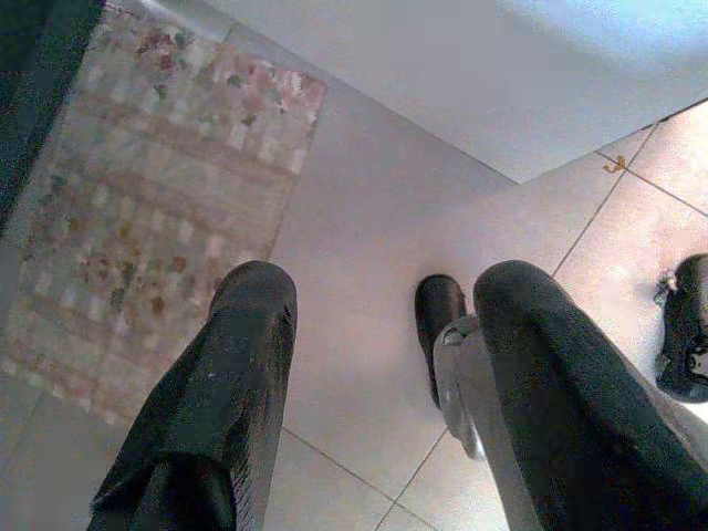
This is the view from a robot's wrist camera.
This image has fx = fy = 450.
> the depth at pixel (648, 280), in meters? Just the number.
0.584
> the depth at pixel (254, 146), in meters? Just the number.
0.632
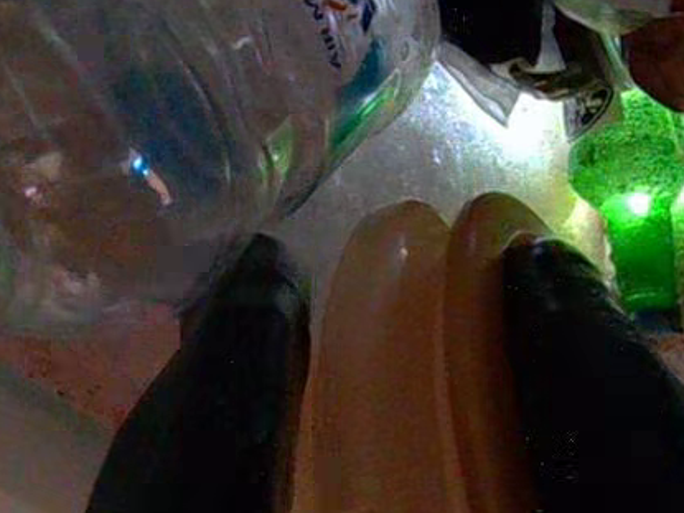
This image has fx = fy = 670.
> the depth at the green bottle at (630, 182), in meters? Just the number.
0.346
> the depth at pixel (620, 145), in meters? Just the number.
0.341
